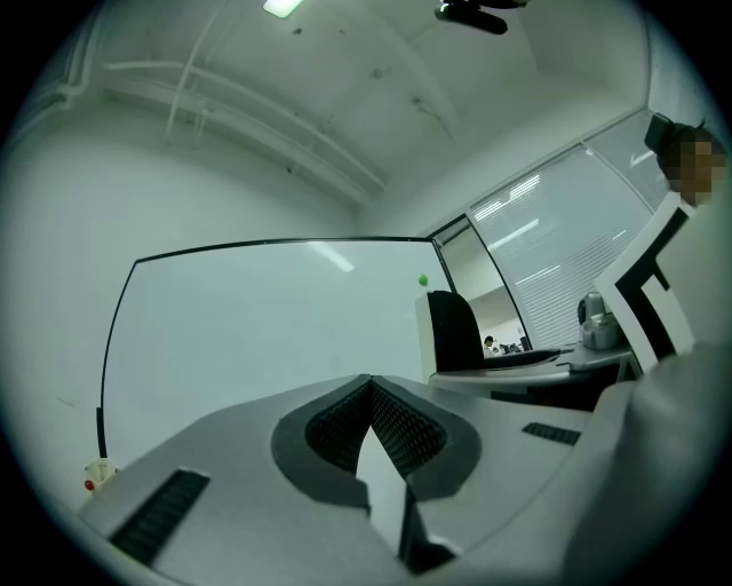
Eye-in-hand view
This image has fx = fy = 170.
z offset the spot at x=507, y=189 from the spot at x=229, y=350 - 0.75 metres
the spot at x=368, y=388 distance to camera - 0.10 metres
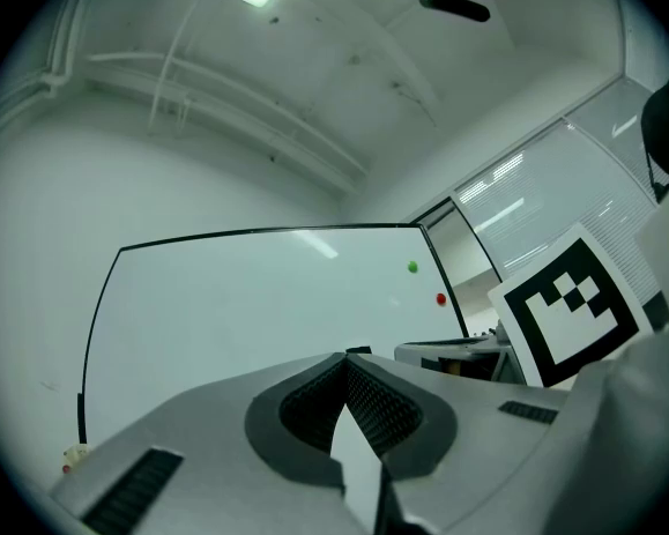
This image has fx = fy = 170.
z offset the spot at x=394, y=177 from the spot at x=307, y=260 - 1.40 metres
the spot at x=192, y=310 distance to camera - 0.37 metres
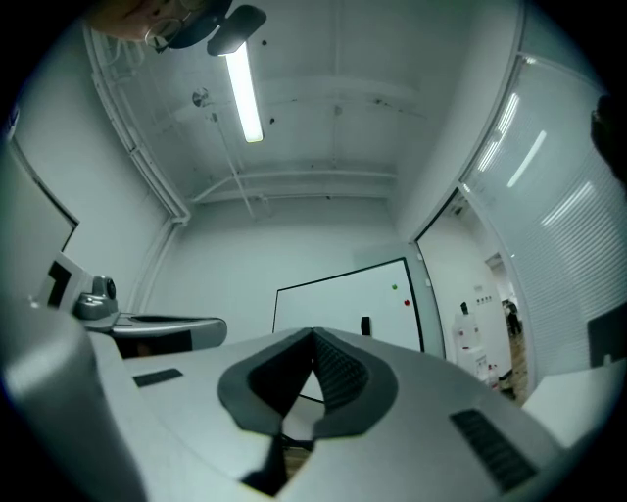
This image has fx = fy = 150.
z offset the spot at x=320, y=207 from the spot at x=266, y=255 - 0.51 metres
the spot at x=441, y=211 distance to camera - 1.40 metres
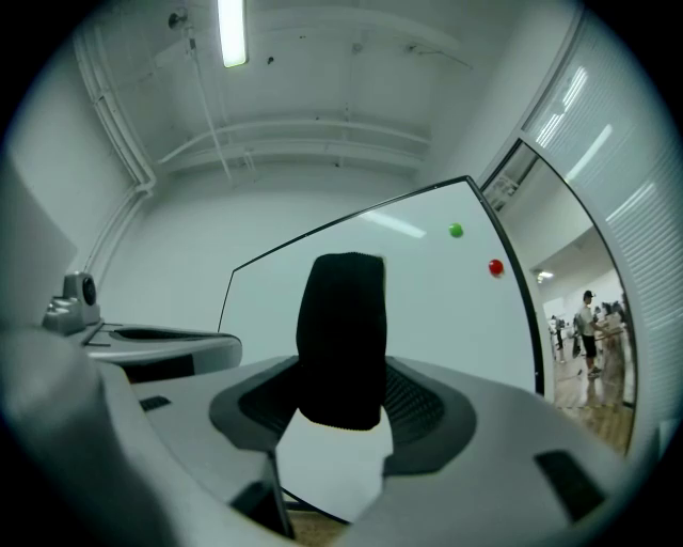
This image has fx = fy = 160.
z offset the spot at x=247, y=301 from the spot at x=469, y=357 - 0.45 metres
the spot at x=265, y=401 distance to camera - 0.06 metres
